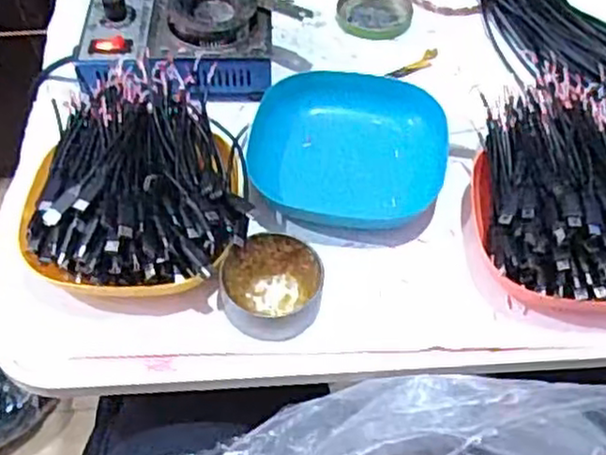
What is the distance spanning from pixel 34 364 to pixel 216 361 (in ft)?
0.35

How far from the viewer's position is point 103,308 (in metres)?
0.45

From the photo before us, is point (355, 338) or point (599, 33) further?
point (599, 33)

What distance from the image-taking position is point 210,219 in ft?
1.43

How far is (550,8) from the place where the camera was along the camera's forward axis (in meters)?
0.62

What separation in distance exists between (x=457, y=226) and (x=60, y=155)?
273 mm

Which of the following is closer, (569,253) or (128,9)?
(569,253)

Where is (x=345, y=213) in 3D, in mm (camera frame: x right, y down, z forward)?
(30, -10, 500)

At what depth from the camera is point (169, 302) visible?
0.45 m

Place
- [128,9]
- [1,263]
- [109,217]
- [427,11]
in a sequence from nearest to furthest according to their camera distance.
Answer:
[109,217]
[1,263]
[128,9]
[427,11]

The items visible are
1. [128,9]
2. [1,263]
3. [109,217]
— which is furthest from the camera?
[128,9]

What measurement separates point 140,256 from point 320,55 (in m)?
0.28

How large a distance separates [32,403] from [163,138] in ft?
1.82

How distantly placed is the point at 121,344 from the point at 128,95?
172 millimetres

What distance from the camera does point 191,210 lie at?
43.4 centimetres

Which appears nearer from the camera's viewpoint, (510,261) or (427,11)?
(510,261)

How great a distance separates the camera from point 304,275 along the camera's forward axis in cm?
46.1

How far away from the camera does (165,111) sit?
1.602ft

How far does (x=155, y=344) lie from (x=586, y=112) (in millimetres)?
327

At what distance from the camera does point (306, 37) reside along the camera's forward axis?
0.62m

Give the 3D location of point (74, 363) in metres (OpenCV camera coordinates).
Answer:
(-0.135, 0.081, 0.424)

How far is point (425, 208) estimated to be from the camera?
498 mm

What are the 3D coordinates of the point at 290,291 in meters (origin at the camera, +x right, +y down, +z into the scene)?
(-0.008, 0.041, 0.460)
